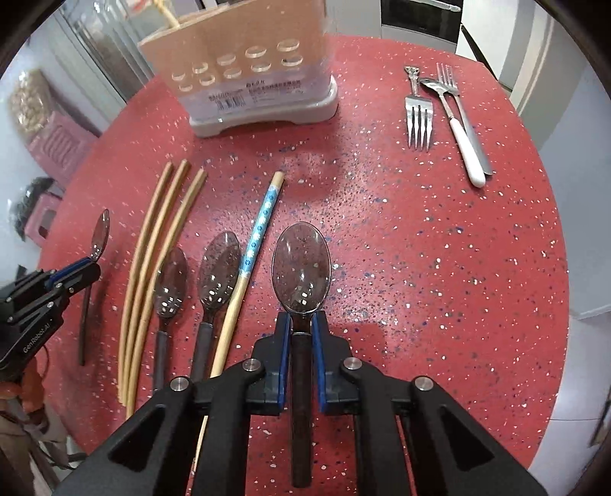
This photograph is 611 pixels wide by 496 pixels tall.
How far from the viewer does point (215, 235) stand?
0.549 feet

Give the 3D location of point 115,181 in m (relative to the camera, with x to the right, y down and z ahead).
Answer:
(-0.247, -0.106, 0.230)

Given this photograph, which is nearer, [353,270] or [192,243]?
[353,270]

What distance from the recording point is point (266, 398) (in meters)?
0.06

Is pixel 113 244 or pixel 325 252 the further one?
pixel 113 244

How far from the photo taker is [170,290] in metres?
0.14

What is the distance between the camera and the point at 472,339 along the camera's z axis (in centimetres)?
11.3

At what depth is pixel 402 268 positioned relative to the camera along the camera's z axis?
0.14m

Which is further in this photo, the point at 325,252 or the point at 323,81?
the point at 323,81

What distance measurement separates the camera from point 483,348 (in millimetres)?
109

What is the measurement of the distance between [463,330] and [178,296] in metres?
0.19

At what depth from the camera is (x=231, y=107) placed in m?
0.18

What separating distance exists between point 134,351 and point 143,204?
14.4 cm

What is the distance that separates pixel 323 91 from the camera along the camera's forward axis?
0.540 feet

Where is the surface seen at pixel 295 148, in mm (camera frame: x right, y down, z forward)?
(-3, -95, 183)

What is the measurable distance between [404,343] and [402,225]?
76 mm

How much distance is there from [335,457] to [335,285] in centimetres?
11.1
